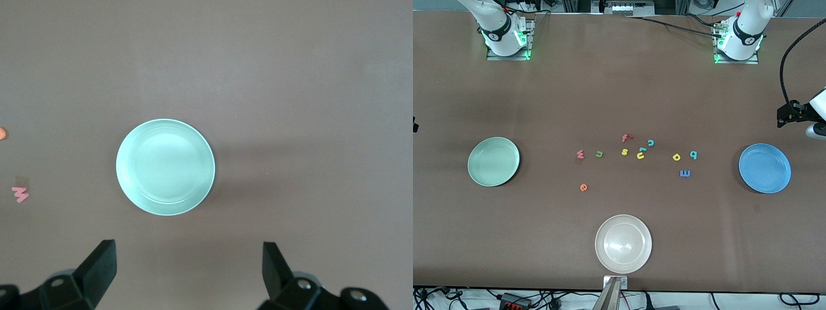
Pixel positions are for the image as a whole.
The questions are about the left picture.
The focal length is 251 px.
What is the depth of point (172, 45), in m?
0.486
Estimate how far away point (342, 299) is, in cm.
9.7
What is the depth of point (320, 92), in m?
0.495
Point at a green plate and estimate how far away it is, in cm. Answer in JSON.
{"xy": [166, 166], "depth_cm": 52.1}
